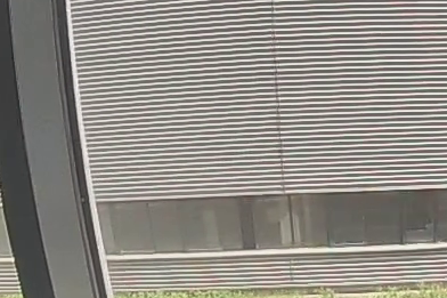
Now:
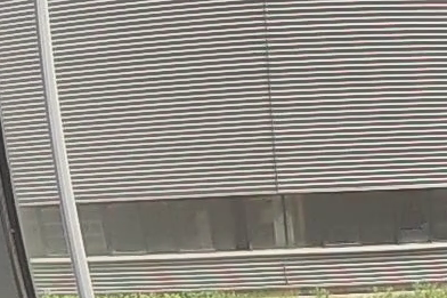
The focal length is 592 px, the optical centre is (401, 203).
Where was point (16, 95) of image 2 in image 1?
[90, 86]
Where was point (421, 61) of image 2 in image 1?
[436, 61]
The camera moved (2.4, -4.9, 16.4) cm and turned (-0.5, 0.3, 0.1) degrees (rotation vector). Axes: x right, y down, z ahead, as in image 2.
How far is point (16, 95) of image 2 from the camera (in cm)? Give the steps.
Same point in image 1: (90, 86)
Lens distortion: too large to triangulate
Estimated depth ≈ 76.1 cm
